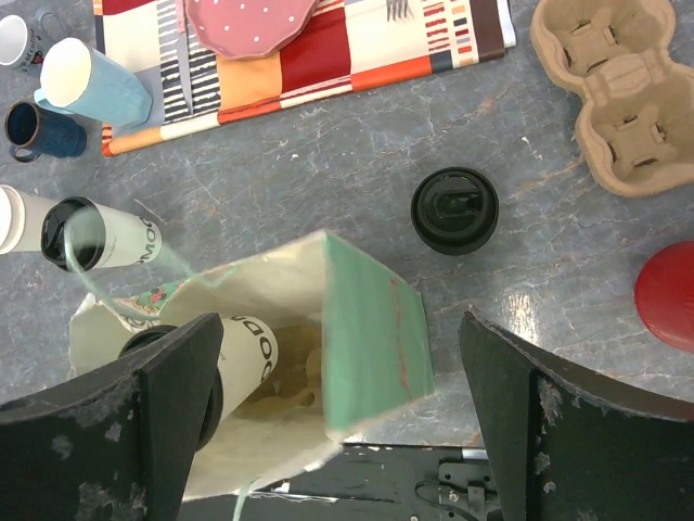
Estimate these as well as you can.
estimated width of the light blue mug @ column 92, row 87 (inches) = 3
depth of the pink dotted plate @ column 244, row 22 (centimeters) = 55
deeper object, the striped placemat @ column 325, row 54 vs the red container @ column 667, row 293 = striped placemat
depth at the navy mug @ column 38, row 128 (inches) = 22
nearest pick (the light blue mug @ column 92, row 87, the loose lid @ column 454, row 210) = loose lid
